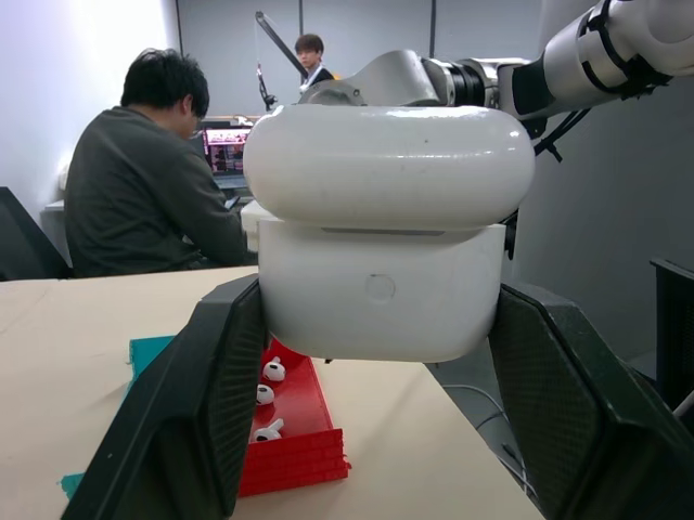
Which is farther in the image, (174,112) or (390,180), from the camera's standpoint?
(174,112)

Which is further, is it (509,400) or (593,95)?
(593,95)

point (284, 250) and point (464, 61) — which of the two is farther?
point (464, 61)

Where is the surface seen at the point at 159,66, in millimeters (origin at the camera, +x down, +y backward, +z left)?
(-458, -980, 426)

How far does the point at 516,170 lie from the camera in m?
0.076

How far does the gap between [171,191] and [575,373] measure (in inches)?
39.24

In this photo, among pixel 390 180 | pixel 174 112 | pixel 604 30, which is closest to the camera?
pixel 390 180

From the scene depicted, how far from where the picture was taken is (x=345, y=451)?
1.054 feet

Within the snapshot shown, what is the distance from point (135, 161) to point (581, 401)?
1.030 metres

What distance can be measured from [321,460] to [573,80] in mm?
337

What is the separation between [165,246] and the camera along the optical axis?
99.6cm

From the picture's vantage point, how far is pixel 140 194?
0.956 m

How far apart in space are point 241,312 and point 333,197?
0.089 feet

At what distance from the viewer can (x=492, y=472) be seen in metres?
0.311

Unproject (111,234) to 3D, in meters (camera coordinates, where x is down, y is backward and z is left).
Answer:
(-0.067, -0.952, 0.521)

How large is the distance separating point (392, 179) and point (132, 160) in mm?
999

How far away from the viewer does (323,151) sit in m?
0.075

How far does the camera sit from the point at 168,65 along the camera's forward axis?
0.988 m

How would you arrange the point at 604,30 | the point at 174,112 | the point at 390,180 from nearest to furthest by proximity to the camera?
the point at 390,180 → the point at 604,30 → the point at 174,112

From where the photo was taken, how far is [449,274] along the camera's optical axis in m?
0.083

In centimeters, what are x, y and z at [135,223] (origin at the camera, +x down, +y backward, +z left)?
(-9.1, -95.7, 47.0)

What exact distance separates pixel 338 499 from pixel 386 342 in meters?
0.233

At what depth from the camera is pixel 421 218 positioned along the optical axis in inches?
3.07
